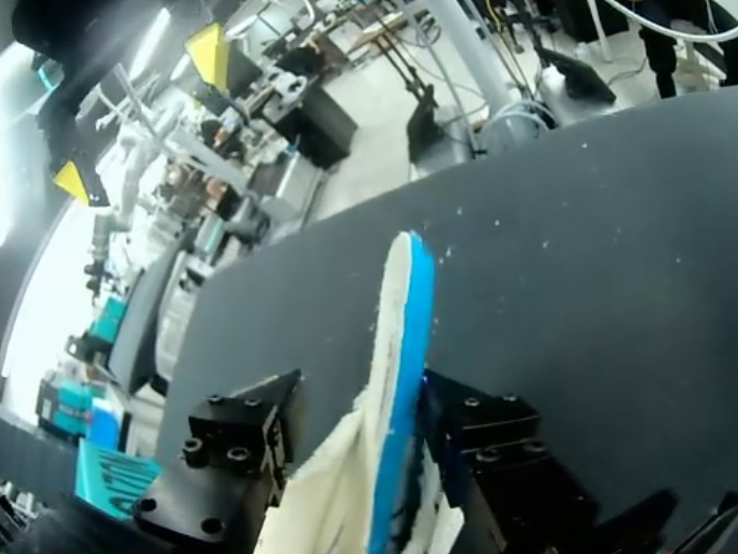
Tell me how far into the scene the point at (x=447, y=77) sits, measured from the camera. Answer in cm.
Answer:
68.3 cm
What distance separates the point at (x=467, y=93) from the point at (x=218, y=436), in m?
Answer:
1.949 m
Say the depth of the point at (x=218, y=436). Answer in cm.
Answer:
7.2 cm
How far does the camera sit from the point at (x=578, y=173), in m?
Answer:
0.187 m
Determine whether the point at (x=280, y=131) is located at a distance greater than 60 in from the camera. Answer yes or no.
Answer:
Yes
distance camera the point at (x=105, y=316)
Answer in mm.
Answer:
1859 mm
